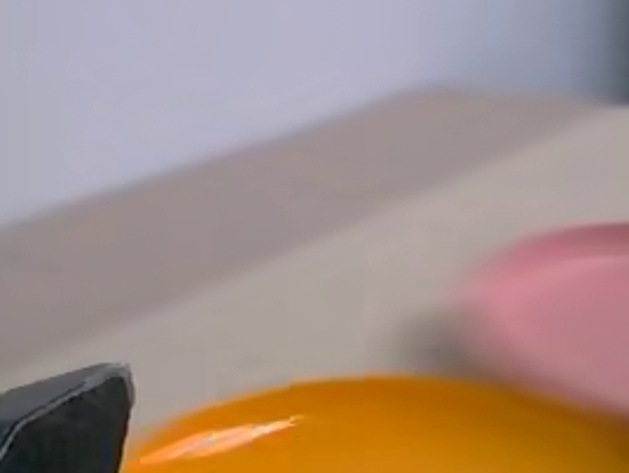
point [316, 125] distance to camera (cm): 78.9
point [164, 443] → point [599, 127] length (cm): 56.8
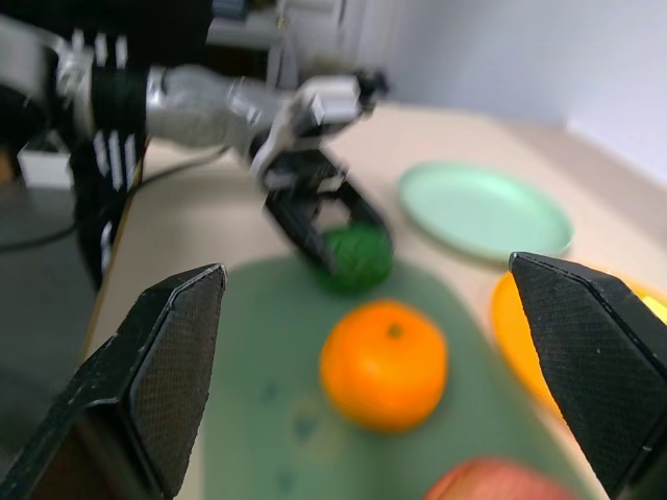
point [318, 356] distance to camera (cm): 27.5
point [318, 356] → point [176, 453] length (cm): 20.9
